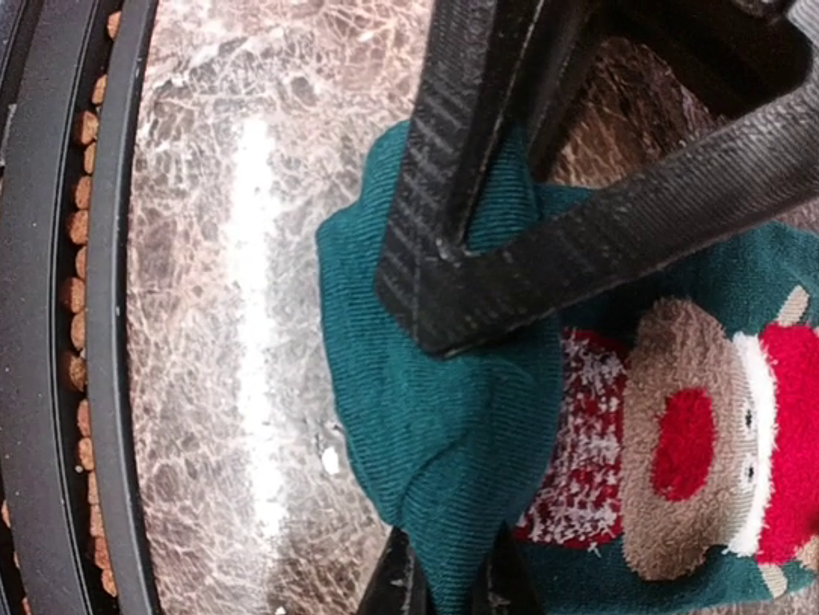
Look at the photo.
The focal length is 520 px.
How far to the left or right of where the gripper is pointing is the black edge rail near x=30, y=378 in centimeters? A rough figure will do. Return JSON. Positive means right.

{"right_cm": -9}

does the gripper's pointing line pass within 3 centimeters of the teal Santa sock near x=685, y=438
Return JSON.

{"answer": false}

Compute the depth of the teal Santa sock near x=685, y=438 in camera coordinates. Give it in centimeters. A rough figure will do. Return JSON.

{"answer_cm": 9}

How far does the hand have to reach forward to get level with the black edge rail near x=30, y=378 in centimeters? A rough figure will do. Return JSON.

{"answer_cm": 2}

